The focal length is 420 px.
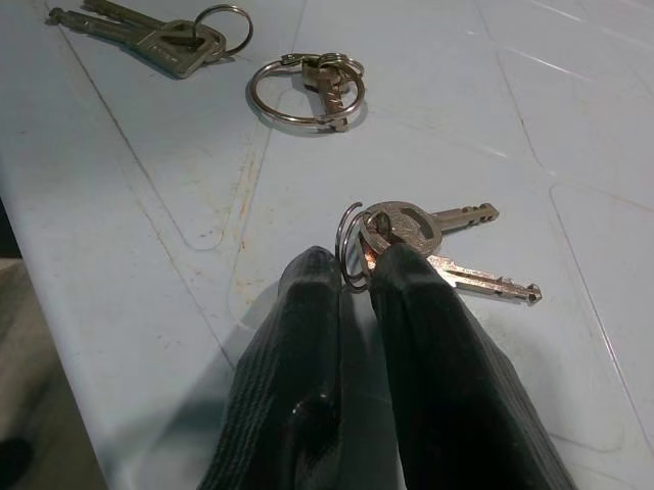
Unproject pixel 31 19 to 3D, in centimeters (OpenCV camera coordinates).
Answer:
(-10.2, -7.7, 14.2)

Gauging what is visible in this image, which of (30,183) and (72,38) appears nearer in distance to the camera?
(30,183)

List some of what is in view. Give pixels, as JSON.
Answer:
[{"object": "larger ring", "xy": [304, 86]}]

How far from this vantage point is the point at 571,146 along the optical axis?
0.572ft

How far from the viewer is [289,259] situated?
113 millimetres

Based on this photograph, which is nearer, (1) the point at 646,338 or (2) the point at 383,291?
(2) the point at 383,291

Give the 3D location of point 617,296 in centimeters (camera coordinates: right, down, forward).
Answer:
(9.4, 1.8, 13.3)

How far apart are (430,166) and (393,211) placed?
0.092 feet

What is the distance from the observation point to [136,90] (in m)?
0.135

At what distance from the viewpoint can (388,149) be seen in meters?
0.146

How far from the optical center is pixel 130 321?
0.094 meters

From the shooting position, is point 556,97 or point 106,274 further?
point 556,97

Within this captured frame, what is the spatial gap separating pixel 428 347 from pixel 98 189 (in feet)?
0.313

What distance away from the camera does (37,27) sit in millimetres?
140

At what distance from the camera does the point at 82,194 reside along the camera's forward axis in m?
0.109

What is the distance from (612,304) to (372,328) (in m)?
0.080

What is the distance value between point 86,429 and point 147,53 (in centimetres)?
12.1

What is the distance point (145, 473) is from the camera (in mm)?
78
